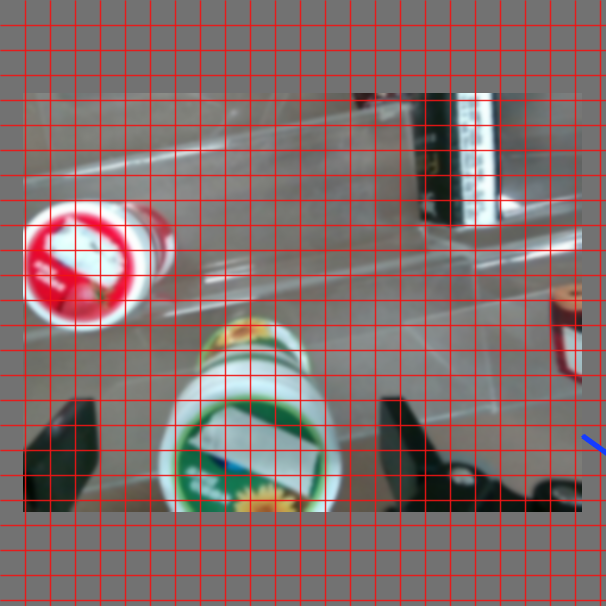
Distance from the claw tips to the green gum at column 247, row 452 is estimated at 0.018 metres.
